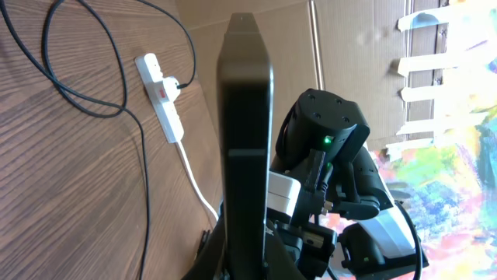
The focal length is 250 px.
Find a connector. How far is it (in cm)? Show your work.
Pixel: (163, 90)
Opposite edges: (148, 53), (182, 135)
Span in the image = √((182 - 148)² + (135 - 53)²) = 89 px
Real span ≈ 20.2 cm
Distance from the camera = focal length × real span / span in the image = 250 × 20.2 / 89 = 56.7 cm
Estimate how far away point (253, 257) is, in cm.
7.0
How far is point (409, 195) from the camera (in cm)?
113.7
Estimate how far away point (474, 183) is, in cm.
108.2
